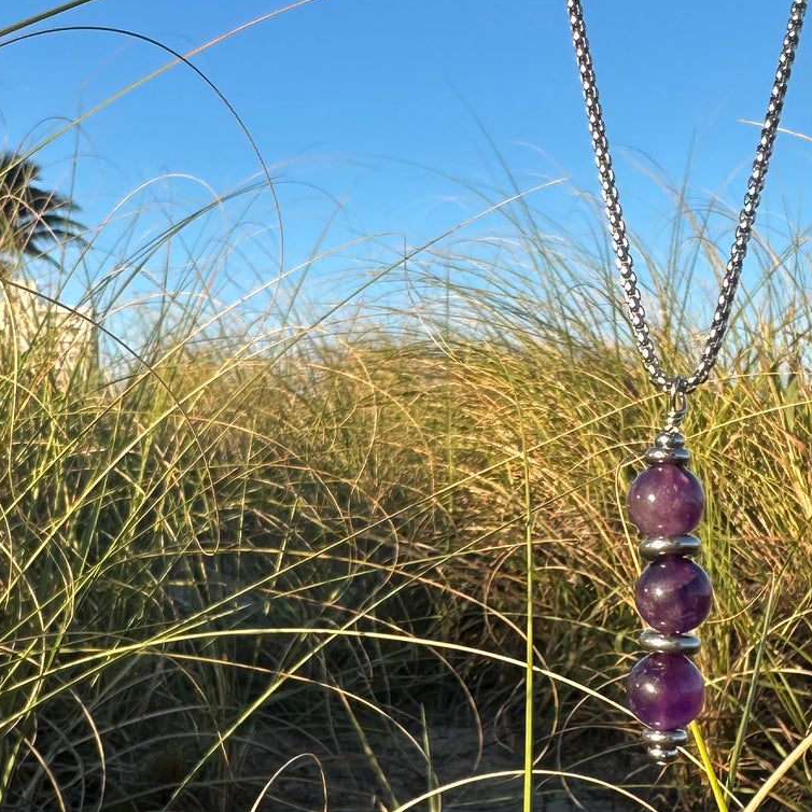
What's the biggest dimension of the pendant (mm)? Answer in a sentence.
Measured along its longest side, the pendant is about 42 millimetres.

How broad is the pendant (mm)? Answer in a sentence.
The physical width of the pendant comes out to 10 millimetres.

What's the depth of the pendant in this frame (mm)? Answer in a sentence.
The distance from the camera to the pendant is 217 millimetres.

